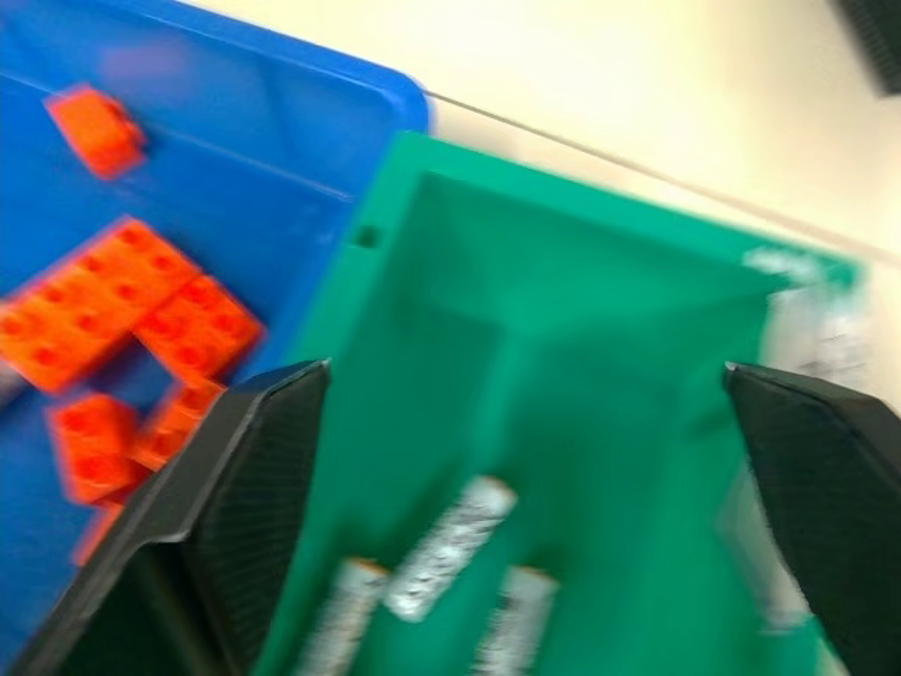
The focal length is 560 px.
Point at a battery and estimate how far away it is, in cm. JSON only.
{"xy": [465, 527], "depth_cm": 18.0}
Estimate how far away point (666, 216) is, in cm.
14.0
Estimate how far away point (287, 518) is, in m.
0.08
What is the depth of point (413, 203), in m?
0.15
